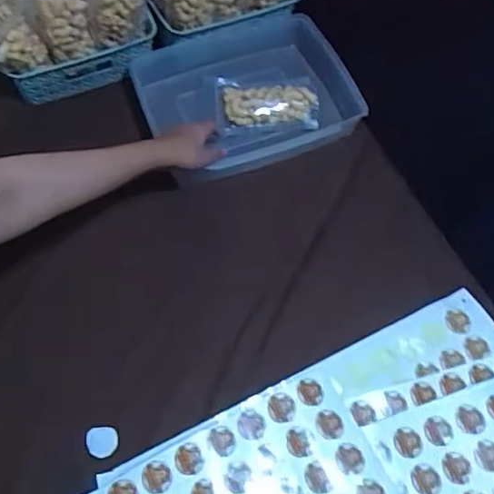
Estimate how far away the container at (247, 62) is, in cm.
77.9
